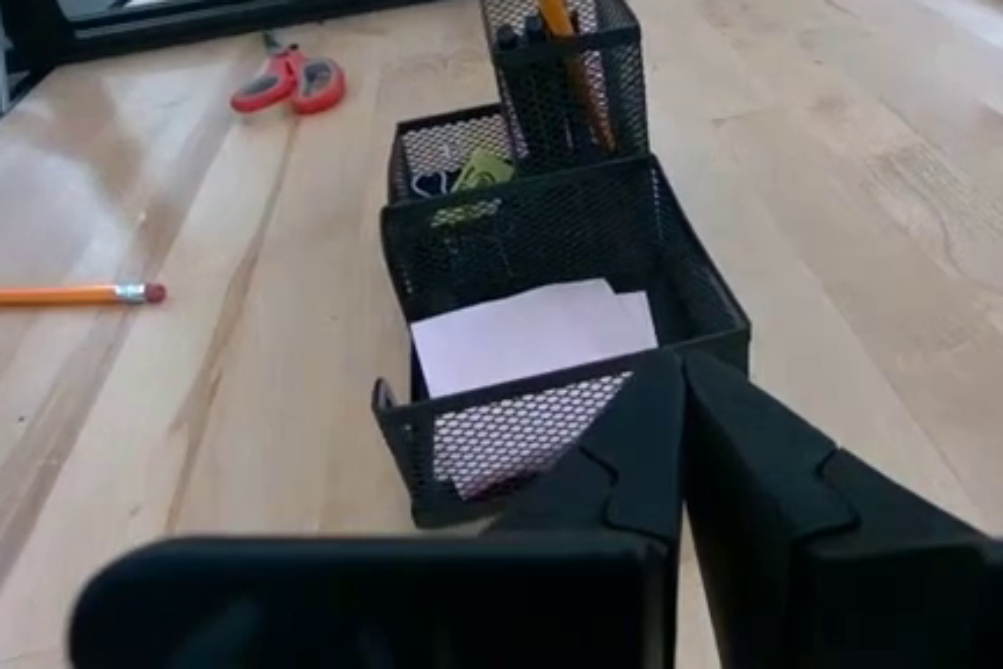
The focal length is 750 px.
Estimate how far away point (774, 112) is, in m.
0.404
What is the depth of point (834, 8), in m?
0.518
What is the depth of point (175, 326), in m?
0.311
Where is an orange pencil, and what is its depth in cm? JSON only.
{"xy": [126, 293], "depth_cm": 32.6}
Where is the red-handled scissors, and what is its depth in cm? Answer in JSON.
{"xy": [302, 77], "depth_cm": 50.0}
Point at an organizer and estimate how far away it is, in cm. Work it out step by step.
Position in the image: (569, 80)
Edges: (497, 75), (639, 49)
Span in pixels = √((639 - 497)² + (75 - 49)²) = 144 px
True span ≈ 4.9 cm
Depth = focal length × true span / span in pixels = 750 × 4.9 / 144 = 25.5 cm
